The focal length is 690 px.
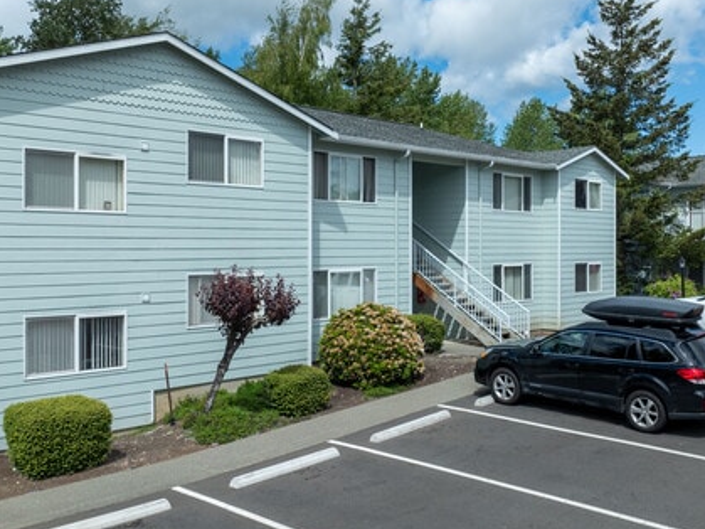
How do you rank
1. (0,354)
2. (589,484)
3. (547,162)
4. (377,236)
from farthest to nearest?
(547,162) → (377,236) → (0,354) → (589,484)

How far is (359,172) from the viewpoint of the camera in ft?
62.0

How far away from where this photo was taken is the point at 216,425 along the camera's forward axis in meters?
12.2

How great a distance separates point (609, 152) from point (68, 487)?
28.0 meters

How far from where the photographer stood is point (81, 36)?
145 feet

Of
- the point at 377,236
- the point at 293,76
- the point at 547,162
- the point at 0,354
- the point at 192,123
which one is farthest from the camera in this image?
the point at 293,76

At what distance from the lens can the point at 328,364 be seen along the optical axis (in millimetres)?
15670

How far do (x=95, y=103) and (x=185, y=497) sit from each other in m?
8.33

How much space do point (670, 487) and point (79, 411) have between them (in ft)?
28.1

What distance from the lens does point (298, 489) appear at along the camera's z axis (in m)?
9.14

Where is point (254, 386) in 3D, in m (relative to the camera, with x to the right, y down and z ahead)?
(-1.97, 2.49, 14.37)

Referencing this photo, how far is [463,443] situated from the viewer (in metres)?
10.8

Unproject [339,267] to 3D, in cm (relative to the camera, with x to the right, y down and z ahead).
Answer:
(-33, 7, 1831)

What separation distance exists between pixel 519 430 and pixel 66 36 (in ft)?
138

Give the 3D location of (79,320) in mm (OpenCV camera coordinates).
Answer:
(-5183, 1078, 13714)

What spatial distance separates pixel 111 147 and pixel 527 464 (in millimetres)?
9899

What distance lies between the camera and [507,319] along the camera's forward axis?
65.7 ft

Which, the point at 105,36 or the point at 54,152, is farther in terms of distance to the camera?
the point at 105,36

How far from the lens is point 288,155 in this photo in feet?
55.0

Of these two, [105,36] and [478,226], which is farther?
[105,36]

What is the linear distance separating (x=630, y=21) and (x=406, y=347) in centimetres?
2571

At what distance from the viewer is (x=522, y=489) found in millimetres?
8783

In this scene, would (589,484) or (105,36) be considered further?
(105,36)
